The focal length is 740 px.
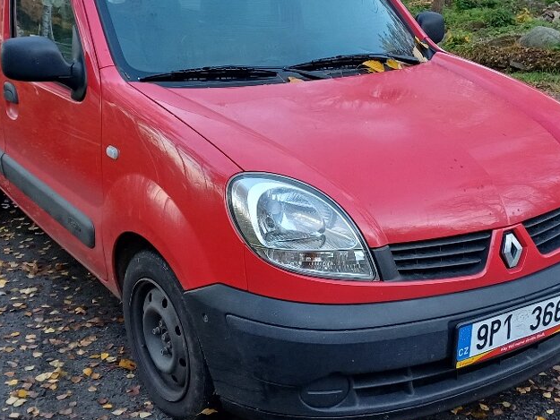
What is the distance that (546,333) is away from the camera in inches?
107

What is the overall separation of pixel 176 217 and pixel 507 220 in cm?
113

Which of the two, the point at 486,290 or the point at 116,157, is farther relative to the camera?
the point at 116,157

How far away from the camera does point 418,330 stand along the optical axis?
2.37m

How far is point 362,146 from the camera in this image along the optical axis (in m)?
2.62

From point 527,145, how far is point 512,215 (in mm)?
425

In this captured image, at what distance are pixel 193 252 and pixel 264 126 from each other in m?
0.52

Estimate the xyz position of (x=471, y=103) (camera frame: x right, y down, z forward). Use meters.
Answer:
(0.80, -0.44, 3.12)

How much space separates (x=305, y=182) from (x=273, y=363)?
59 cm

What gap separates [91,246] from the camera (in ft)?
11.0

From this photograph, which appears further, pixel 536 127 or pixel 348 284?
pixel 536 127

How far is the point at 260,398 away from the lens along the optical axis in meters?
2.47

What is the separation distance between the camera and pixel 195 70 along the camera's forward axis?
3.07 m

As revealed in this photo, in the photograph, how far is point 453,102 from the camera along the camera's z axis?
10.1 ft

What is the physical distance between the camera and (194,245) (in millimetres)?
2521

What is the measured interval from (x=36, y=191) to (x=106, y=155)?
3.29 ft

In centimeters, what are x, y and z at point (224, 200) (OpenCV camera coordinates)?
(-18, -3, 242)

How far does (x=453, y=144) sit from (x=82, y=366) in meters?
2.00

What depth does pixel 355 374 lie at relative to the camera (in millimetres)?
2401

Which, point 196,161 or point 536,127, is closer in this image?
point 196,161

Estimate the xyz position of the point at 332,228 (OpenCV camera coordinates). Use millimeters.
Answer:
(167, 59, 2382)
